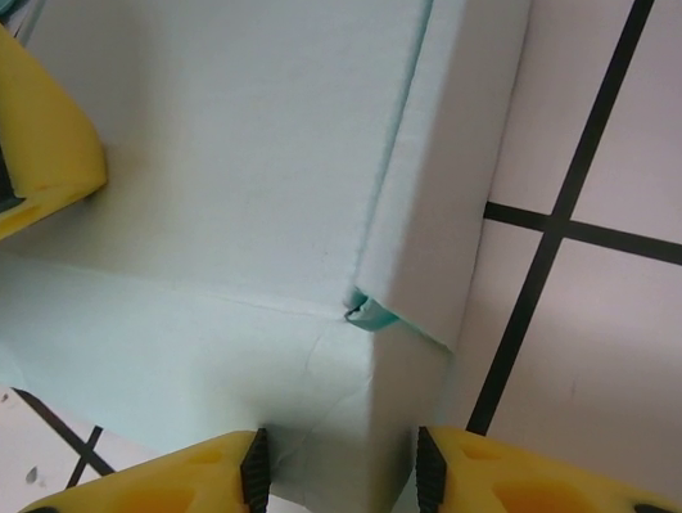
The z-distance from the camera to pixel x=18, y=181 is 3.2 inches.
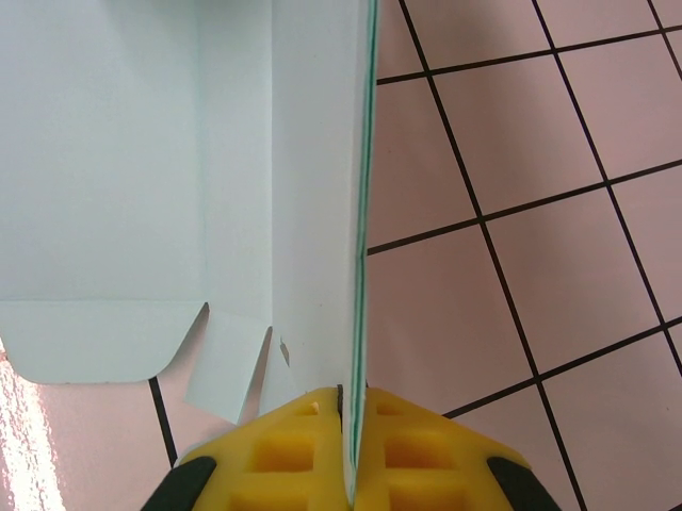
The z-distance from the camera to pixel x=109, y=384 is 7.9 inches.
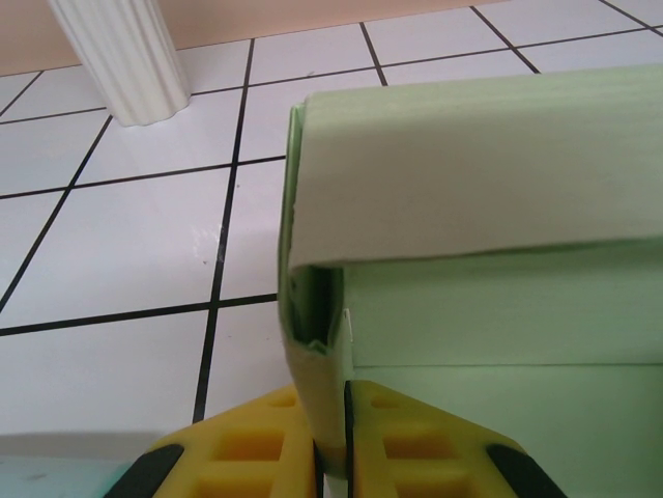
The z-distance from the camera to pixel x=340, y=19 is 15.2 inches.
